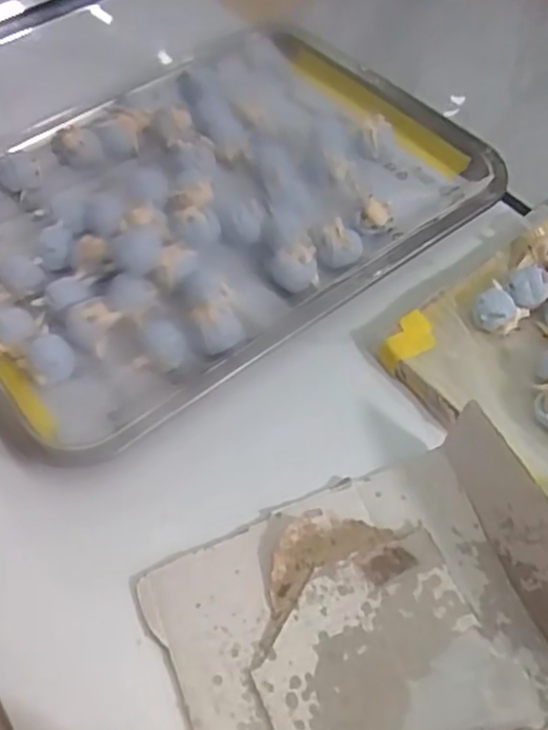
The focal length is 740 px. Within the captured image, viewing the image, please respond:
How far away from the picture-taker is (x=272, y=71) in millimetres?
583

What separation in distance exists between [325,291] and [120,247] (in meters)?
0.126

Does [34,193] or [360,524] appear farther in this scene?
[34,193]

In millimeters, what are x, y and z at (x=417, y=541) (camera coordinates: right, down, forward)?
(67, 83, 351)

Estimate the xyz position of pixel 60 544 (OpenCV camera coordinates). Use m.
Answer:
(-0.106, 0.088, 0.363)

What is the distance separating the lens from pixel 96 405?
40.8 cm

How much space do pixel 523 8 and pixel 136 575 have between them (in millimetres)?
553

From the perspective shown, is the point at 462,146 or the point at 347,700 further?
the point at 462,146

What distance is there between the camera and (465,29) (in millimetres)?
608

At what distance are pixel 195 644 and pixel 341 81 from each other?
419mm

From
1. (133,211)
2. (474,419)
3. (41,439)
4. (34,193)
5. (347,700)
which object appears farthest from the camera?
(34,193)

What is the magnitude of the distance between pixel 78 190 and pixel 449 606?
33.7 centimetres

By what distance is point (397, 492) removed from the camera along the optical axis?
369mm

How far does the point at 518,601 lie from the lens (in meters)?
0.338

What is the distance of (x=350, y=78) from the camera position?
550mm

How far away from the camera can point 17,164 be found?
1.651 ft

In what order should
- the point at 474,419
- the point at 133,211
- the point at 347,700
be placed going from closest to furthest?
the point at 347,700 → the point at 474,419 → the point at 133,211

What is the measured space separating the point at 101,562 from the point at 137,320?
13.5 centimetres

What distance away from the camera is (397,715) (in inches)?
12.22

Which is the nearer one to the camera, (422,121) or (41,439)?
(41,439)

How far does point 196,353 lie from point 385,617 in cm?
17.0

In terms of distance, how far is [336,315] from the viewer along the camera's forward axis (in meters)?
0.425

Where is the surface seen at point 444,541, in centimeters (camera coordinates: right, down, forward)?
(8.1, 8.4, 35.5)
